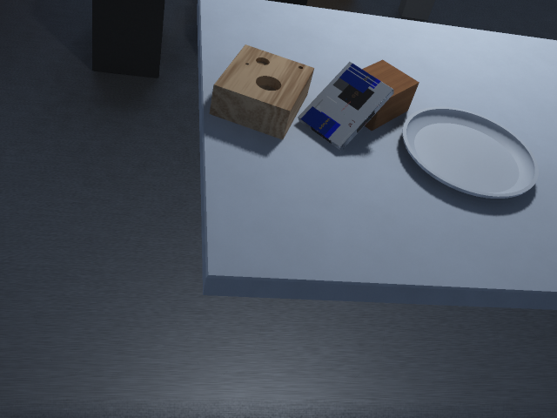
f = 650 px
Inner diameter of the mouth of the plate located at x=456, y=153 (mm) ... 167 millimeters
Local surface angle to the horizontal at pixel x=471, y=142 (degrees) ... 0°
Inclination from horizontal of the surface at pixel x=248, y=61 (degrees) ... 0°
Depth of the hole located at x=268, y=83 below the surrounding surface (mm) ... 14 millimeters
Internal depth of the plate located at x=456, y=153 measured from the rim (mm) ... 13 millimeters
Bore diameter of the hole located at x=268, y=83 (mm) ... 32 millimeters
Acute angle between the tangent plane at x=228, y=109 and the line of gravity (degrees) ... 0°
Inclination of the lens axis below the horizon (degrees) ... 42°
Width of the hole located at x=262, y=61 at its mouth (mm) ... 18 millimeters
